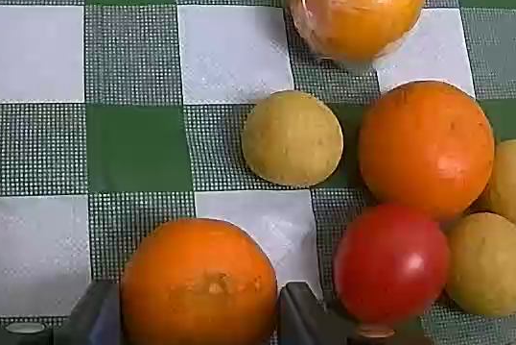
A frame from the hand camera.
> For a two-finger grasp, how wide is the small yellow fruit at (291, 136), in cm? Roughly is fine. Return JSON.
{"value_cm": 3}
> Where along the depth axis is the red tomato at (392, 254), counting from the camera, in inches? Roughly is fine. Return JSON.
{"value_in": 7}
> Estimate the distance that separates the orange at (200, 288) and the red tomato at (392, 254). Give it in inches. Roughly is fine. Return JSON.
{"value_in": 2}
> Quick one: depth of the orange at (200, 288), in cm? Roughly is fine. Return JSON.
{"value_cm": 14}
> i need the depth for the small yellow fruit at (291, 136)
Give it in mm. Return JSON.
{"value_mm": 183}
